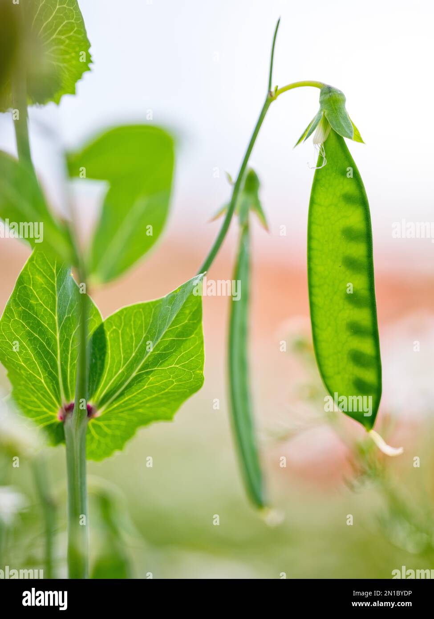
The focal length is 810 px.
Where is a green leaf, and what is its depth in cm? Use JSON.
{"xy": [146, 366], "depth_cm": 18.0}
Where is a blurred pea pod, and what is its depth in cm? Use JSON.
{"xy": [343, 271], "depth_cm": 18.4}
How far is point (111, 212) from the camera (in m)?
0.197
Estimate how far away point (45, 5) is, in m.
0.164
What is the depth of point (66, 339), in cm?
17.6
